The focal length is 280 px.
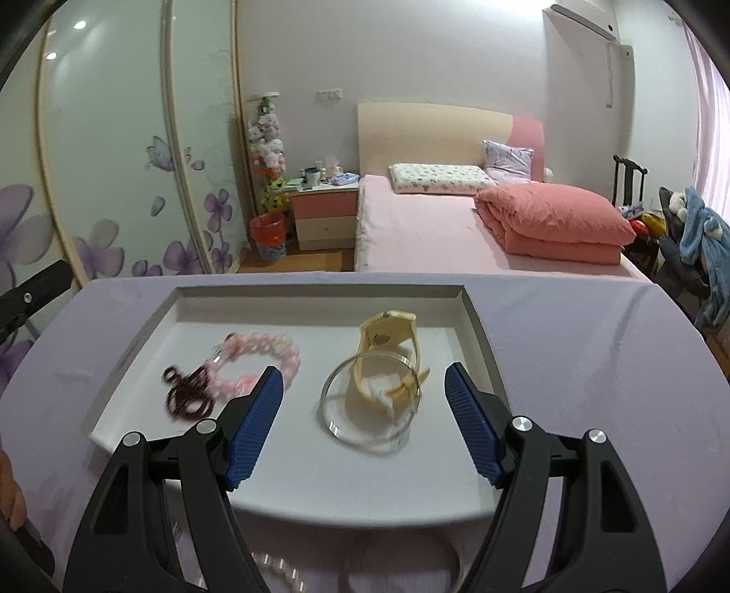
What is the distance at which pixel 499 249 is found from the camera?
1.048 m

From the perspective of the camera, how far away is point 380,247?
1.077 meters

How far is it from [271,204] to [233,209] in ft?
0.934

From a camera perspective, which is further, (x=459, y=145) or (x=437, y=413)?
(x=459, y=145)

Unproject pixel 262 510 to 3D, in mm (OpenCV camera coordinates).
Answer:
(-65, 136, 132)

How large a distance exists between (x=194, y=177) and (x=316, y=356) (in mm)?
1544

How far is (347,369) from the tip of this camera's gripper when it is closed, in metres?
0.107

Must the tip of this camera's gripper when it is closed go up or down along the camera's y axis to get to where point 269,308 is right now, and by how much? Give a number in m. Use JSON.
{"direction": "up", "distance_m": 0.024}

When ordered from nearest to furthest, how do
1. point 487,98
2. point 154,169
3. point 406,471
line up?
point 406,471, point 154,169, point 487,98

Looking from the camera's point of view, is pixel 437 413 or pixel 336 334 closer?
pixel 437 413

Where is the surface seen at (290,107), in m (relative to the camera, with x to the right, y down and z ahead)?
(-0.542, -1.390, 1.687)

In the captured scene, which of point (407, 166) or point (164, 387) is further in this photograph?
point (407, 166)

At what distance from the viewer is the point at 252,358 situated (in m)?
0.241

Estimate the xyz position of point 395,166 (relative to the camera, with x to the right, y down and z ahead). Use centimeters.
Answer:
(21.4, -89.2, 177.8)

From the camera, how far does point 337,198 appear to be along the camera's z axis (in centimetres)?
177.9

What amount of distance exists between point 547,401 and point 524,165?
2.142 meters

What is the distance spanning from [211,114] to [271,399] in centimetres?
194.4

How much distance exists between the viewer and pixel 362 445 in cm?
17.5

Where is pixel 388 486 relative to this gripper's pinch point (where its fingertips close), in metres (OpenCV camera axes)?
(0.014, 0.084, 0.020)

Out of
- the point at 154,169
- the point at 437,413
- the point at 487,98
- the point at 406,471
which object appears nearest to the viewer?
the point at 406,471

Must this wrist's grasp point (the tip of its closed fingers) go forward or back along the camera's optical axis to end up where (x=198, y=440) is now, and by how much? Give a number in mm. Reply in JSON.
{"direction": "back", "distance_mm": 67}

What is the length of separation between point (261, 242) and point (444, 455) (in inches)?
74.97

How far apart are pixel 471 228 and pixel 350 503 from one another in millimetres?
1264

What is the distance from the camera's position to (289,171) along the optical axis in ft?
6.475

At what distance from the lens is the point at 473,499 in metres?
0.134

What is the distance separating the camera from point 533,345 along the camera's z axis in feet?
0.795

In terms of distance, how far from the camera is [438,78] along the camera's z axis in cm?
153.8
